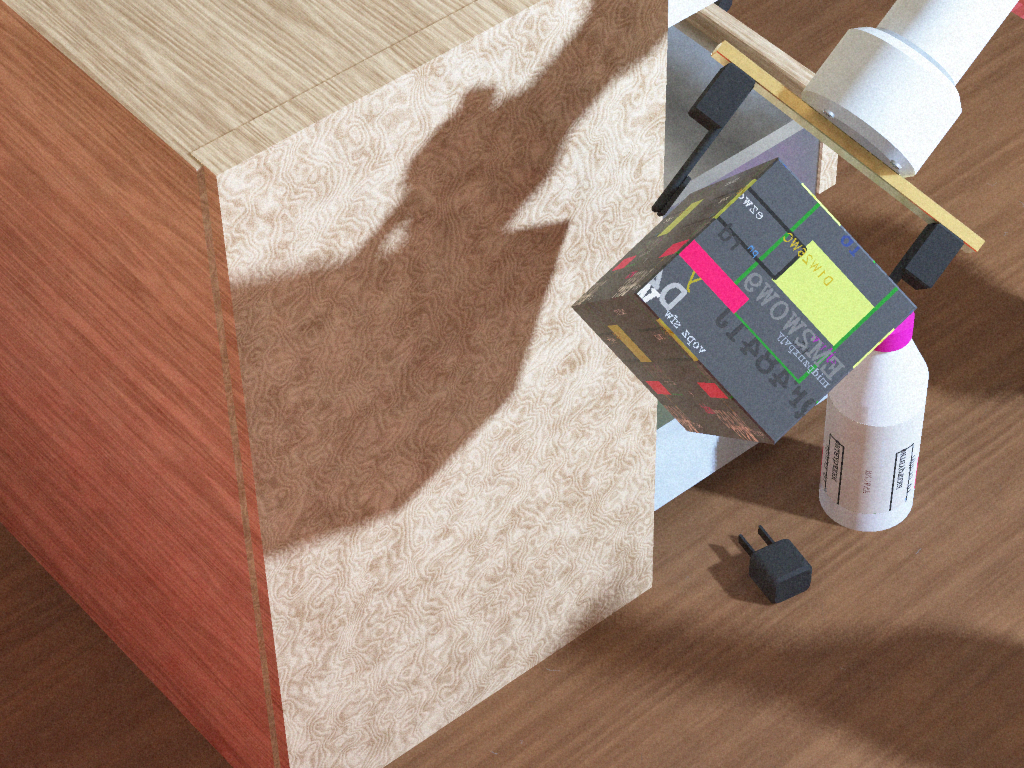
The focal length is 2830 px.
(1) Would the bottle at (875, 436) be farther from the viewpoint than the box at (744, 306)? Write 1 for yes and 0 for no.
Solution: 1
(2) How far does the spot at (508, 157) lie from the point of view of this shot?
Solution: around 1.24 m
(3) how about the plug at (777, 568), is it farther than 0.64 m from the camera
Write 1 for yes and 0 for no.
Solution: 1
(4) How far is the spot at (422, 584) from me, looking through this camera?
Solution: around 1.38 m
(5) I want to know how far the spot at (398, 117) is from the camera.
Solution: around 1.17 m
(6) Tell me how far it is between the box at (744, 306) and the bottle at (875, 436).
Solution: around 0.48 m
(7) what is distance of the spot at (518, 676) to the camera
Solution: around 1.50 m
